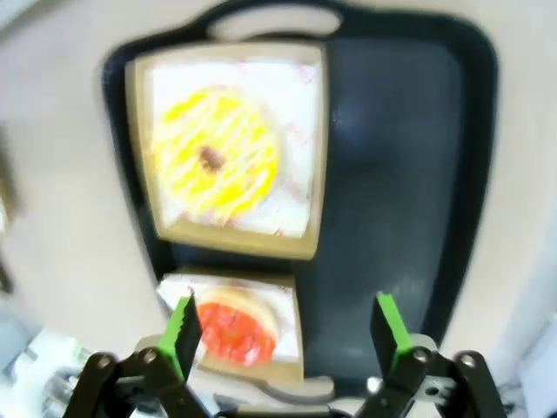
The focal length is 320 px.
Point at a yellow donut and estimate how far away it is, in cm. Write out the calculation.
Pixel: (215, 148)
Opposite edges: (182, 102), (249, 210)
Size in the image = √((249 − 182)² + (210 − 102)²) = 127 px
Physical size ≈ 9.0 cm
Distance from the camera = focal length × physical size ÷ size in the image = 320 × 9.0 ÷ 127 = 22.7 cm
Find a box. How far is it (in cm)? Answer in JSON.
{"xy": [224, 237], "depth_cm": 24.4}
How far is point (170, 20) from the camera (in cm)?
20.2
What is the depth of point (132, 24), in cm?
20.9
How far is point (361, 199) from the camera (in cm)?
23.6
